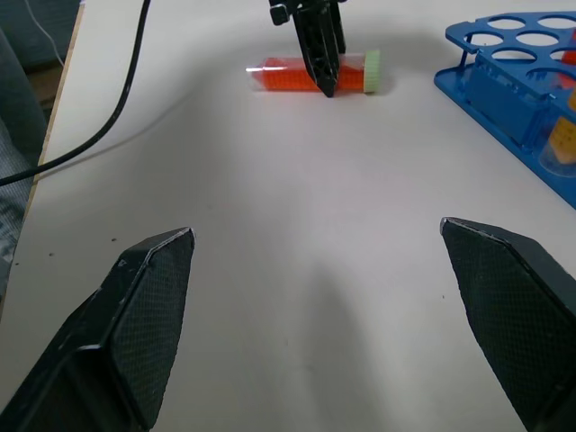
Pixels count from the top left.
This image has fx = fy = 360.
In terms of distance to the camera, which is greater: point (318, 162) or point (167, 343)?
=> point (318, 162)
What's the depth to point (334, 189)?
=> 22.4 cm
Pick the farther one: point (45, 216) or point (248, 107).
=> point (248, 107)
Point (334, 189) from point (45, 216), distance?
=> 18.7 cm
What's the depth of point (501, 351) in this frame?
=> 7.4 cm
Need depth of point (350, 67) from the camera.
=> 29.0 cm
